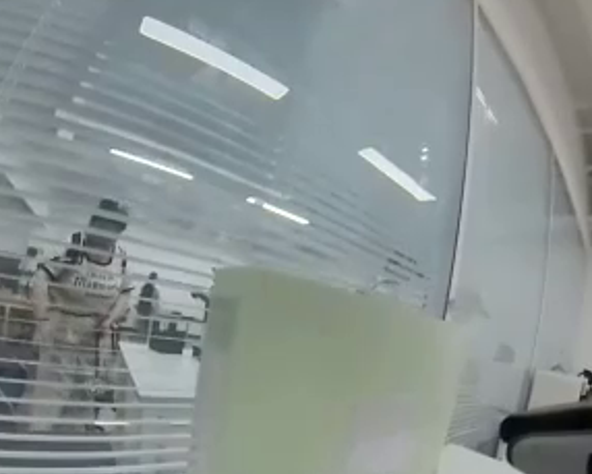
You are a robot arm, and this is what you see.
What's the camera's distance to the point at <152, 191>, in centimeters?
It's about 39.2 cm away.
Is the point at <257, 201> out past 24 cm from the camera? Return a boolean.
True
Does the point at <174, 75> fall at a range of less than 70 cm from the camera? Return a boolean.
True
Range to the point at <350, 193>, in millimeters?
583 mm from the camera.
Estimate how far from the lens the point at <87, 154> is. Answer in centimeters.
Its depth is about 35.3 cm.
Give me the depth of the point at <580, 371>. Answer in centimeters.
I'd say 244.5 cm.
